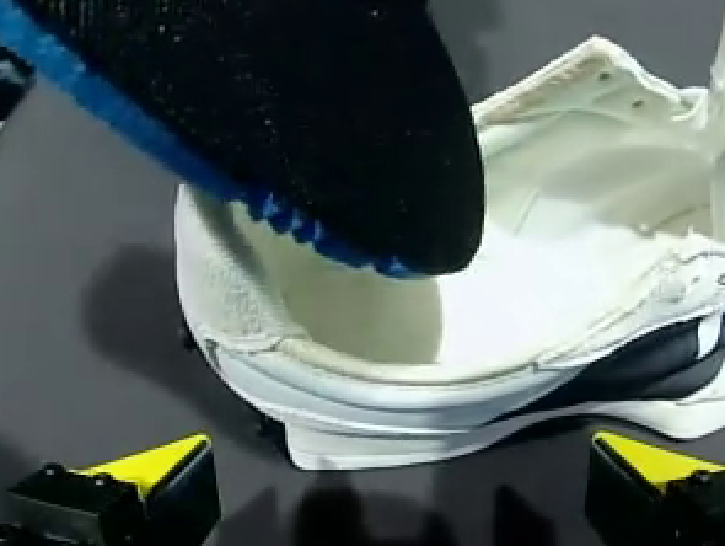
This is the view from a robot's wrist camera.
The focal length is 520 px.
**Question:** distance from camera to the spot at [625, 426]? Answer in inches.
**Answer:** 7.2 inches

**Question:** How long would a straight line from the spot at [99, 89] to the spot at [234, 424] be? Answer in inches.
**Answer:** 7.3 inches

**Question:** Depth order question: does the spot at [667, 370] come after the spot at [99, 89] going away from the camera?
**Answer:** yes

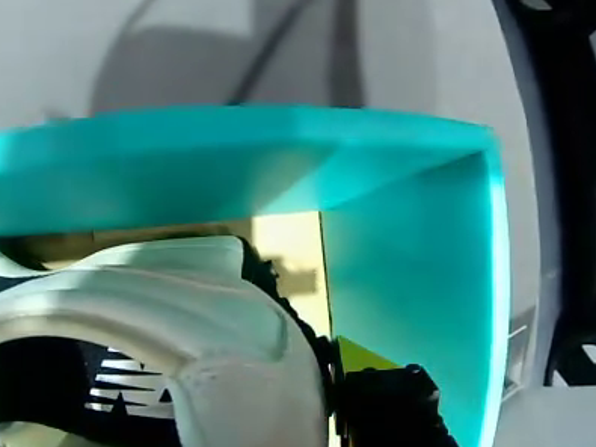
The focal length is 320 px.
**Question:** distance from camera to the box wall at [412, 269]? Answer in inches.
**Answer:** 4.7 inches

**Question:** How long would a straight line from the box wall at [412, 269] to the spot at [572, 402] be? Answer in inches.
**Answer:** 11.6 inches

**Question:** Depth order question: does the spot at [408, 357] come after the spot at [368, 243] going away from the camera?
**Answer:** no

